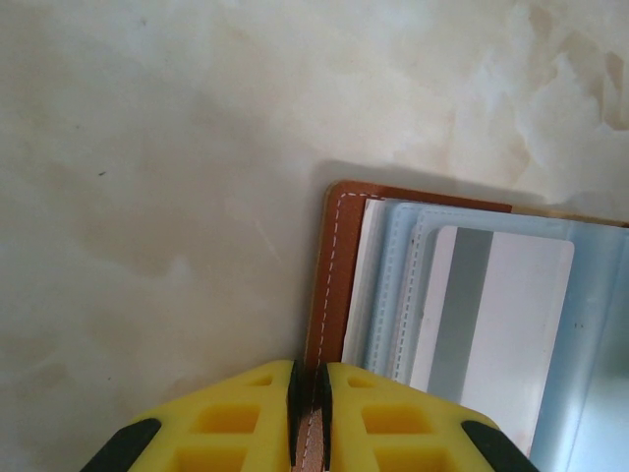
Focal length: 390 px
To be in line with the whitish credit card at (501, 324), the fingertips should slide 5cm right.
